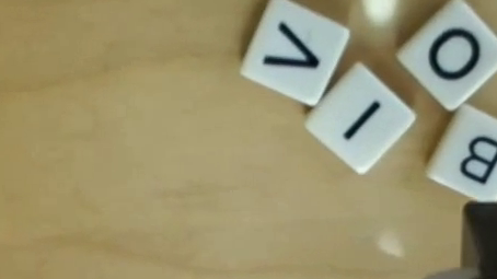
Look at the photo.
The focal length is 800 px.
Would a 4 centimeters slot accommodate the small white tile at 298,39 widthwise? yes
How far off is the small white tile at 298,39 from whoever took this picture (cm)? 17.1 centimeters
